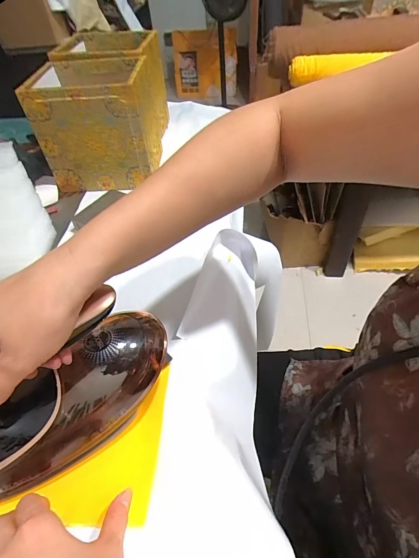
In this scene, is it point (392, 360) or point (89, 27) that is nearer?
point (392, 360)

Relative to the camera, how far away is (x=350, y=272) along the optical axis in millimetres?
1398

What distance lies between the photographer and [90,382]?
33.4 centimetres

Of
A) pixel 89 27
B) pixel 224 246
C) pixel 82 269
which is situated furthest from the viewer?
pixel 89 27

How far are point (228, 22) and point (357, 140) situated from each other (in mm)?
2640

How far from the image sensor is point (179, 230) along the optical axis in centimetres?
27.5

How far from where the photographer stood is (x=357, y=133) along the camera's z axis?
231mm

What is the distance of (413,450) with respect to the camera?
187 millimetres

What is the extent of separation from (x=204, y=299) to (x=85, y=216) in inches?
10.44

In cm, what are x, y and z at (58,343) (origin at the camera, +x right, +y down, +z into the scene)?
(-10.4, 4.4, 22.8)

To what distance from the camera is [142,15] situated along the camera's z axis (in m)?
1.480

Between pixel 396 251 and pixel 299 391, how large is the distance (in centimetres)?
116.4

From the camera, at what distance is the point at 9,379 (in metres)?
0.225

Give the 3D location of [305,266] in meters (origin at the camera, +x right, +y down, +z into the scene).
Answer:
(0.416, -0.053, 1.430)

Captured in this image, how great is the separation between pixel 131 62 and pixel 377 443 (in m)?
0.678

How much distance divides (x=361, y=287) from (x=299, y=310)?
0.990 feet

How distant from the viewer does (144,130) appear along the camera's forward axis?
561 mm

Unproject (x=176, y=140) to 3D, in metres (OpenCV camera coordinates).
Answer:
(-0.093, -0.387, 0.922)

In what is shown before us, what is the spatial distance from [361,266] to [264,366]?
107.6 cm

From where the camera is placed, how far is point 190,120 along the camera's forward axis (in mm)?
880

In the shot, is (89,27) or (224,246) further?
(89,27)

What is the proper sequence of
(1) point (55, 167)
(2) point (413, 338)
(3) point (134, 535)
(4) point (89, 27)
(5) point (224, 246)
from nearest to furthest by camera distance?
(2) point (413, 338), (3) point (134, 535), (5) point (224, 246), (1) point (55, 167), (4) point (89, 27)

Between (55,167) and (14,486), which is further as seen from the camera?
(55,167)
